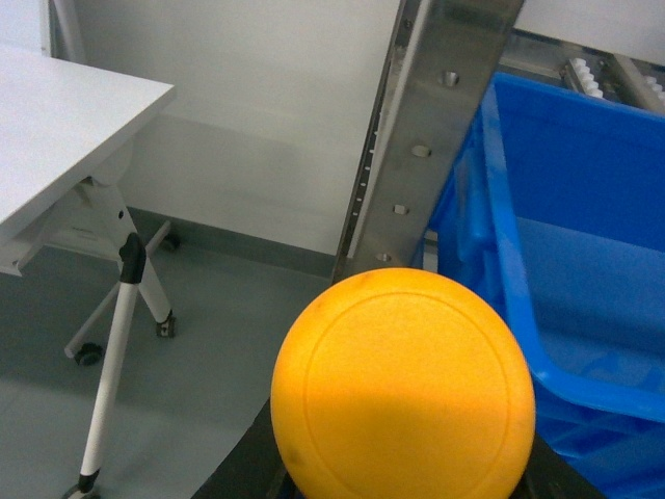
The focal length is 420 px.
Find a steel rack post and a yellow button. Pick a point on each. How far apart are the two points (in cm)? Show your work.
Steel rack post: pixel (426, 135), depth ≈ 27.9 cm
Yellow button: pixel (403, 385), depth ≈ 6.3 cm
Difference in the image plane ≈ 11.4 cm
Depth difference = 27.9 − 6.3 = 21.6 cm
Total distance = √(difference in the image plane² + depth difference²) = √(11.4² + 21.6²) = 24.4 cm
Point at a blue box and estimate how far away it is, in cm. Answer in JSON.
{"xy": [582, 260], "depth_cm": 49.4}
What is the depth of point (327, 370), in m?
0.07
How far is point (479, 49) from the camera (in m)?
0.24
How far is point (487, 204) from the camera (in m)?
0.28
